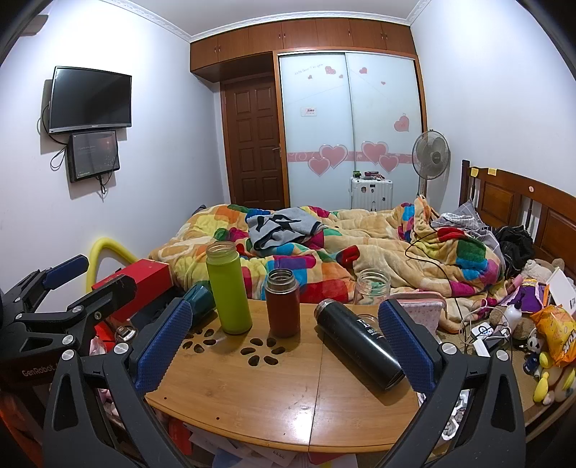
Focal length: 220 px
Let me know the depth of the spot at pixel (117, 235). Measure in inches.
around 49.9 inches
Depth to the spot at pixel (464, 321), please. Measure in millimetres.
around 516 millimetres
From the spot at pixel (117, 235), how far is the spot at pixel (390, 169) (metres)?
around 2.551 metres
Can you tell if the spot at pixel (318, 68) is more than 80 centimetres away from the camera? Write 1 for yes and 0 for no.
1
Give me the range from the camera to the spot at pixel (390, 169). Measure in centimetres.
around 206.7 centimetres
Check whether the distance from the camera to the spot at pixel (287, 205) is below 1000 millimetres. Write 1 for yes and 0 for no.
0
